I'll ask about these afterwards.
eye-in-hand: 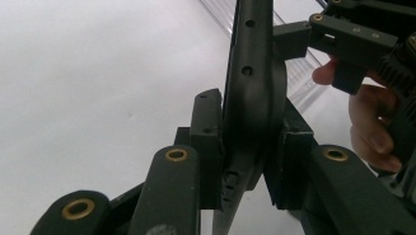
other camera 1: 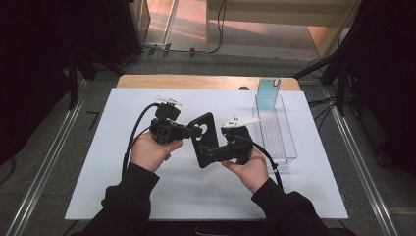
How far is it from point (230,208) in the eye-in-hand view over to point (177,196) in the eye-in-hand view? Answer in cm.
6.6
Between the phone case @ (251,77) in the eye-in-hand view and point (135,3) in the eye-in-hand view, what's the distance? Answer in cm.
27.6
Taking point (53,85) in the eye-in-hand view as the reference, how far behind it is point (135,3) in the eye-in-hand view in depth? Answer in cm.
7.1
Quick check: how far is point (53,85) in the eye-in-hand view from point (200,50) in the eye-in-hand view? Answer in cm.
15.9
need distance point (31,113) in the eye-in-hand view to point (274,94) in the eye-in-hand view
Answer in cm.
21.7
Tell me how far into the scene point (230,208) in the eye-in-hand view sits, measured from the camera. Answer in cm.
12.0
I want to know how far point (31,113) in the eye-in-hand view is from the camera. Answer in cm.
22.3
